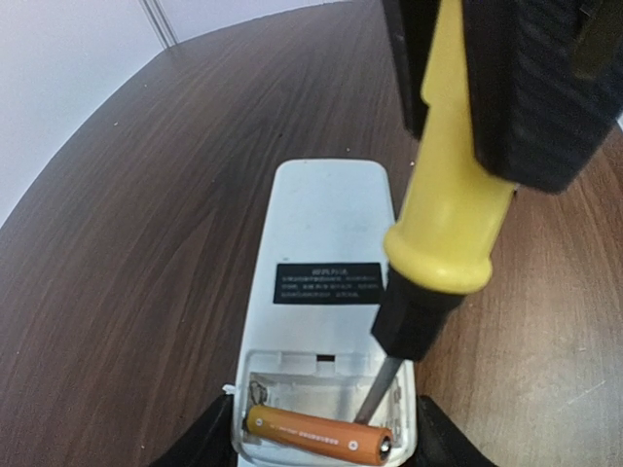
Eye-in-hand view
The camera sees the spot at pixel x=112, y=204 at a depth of 24.0 cm.
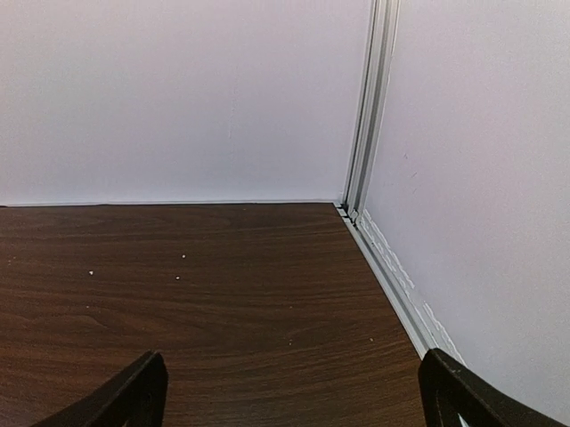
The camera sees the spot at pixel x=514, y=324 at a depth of 19.5 cm.
